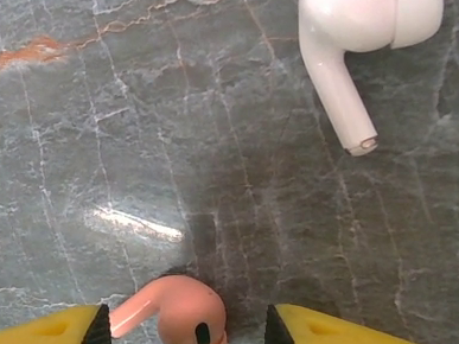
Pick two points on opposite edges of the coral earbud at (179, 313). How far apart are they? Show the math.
Actual size ≈ 1.5 cm
Endpoints: (163, 343), (198, 280)
Apparent size = sqrt((198 - 163)^2 + (343 - 280)^2) = 72 px
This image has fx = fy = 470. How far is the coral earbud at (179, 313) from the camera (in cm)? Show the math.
Depth = focal length * actual size / apparent size = 470 * 1.5 / 72 = 9.8 cm
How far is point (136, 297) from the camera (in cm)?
10.9
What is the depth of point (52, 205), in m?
0.119
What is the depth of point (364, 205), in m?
0.089
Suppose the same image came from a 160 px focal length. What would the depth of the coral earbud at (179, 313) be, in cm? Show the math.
Depth = focal length * actual size / apparent size = 160 * 1.5 / 72 = 3.3 cm
